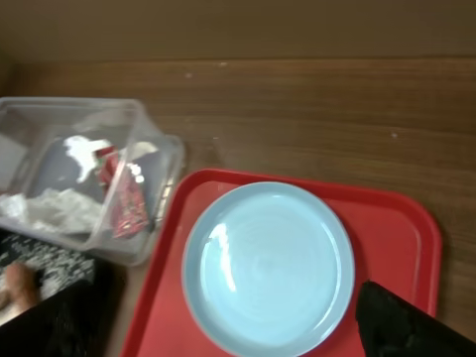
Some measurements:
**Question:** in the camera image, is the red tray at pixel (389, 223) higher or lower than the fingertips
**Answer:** Higher.

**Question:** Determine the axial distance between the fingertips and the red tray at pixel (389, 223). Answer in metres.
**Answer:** 0.208 metres.

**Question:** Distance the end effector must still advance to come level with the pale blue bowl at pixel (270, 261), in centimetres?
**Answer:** 21.5 centimetres.

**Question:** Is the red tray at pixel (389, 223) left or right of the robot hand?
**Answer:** Right.

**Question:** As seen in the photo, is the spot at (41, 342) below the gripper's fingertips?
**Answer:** Yes.

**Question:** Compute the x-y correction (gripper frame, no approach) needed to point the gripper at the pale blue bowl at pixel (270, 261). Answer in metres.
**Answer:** Right: 0.048 metres, then down: 0.161 metres.

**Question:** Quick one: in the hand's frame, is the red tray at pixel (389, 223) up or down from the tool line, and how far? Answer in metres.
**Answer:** Down: 0.107 metres.

